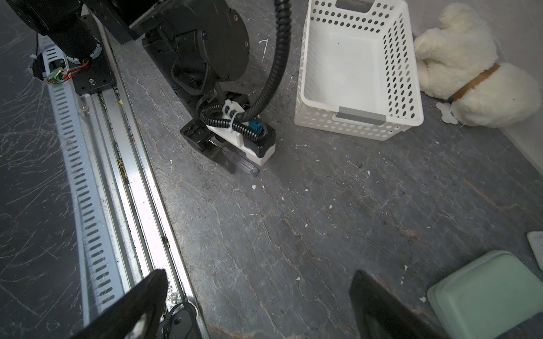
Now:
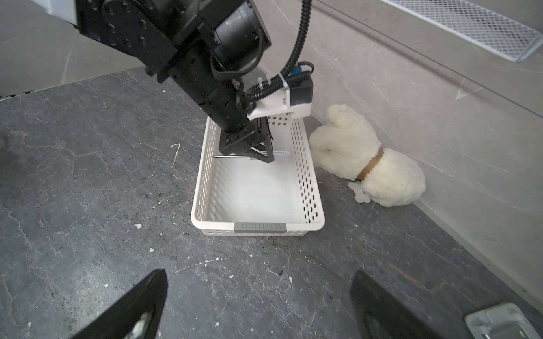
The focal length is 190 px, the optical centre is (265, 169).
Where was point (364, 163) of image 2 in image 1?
[472, 76]
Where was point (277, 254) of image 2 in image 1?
[358, 151]
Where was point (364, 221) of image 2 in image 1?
[447, 140]
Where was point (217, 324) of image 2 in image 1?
[306, 190]
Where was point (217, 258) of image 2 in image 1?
[305, 145]
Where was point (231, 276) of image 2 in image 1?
[317, 160]
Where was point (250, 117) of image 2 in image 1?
out of view
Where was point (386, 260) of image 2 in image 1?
[461, 176]
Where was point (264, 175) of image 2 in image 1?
[349, 81]
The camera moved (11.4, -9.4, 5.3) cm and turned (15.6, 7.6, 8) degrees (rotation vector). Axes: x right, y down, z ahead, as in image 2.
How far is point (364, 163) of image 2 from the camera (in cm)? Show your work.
Same point in image 1: (472, 76)
Lens distortion: small, but non-square pixels can throw off triangulation
Estimated depth ≈ 38.9 cm
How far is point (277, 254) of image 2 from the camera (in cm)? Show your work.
Same point in image 1: (358, 151)
Lens distortion: small, but non-square pixels can throw off triangulation
Estimated depth ≈ 34.9 cm
